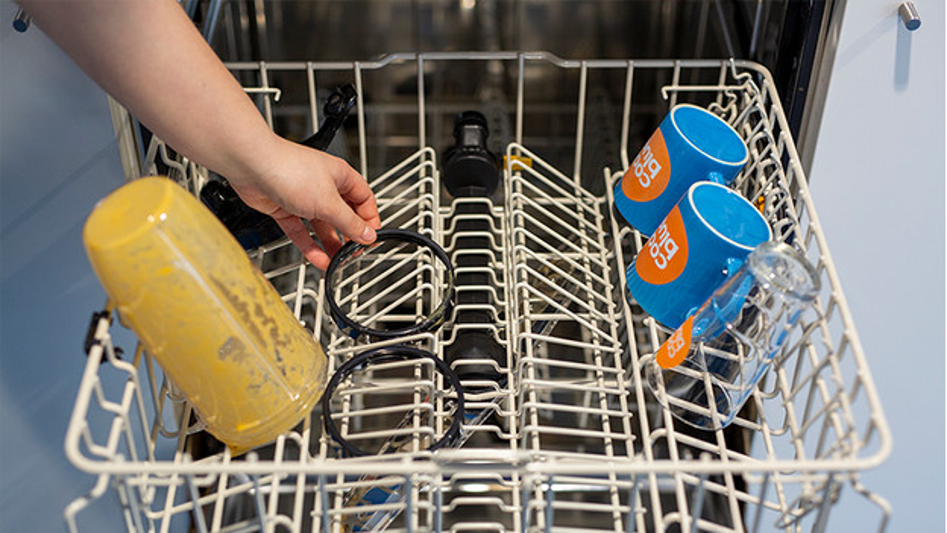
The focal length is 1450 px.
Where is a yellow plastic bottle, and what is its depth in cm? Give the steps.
Location: (205, 312)
Endpoints: (114, 193), (293, 424)
Span in pixels = sqrt((293 - 114)^2 + (424 - 193)^2) = 292 px
Real span ≈ 17.6 cm
Depth = focal length * real span / span in pixels = 1450 * 17.6 / 292 = 87.4 cm
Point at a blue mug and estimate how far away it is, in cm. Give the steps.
Location: (694, 251)
Endpoints: (642, 307), (744, 198)
Span in pixels = sqrt((744 - 642)^2 + (307 - 198)^2) = 149 px
Real span ≈ 10.1 cm
Depth = focal length * real span / span in pixels = 1450 * 10.1 / 149 = 98.3 cm
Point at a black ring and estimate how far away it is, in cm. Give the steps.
Location: (384, 359)
Endpoints: (322, 395), (462, 387)
Span in pixels = sqrt((462 - 322)^2 + (395 - 387)^2) = 140 px
Real span ≈ 9.7 cm
Depth = focal length * real span / span in pixels = 1450 * 9.7 / 140 = 100.5 cm
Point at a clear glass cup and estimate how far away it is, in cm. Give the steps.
Location: (732, 337)
Endpoints: (671, 412), (802, 255)
Span in pixels = sqrt((802 - 671)^2 + (412 - 255)^2) = 204 px
Real span ≈ 13.5 cm
Depth = focal length * real span / span in pixels = 1450 * 13.5 / 204 = 96.0 cm
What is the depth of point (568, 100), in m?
1.494
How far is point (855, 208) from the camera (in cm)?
113.8
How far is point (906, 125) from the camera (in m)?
1.101
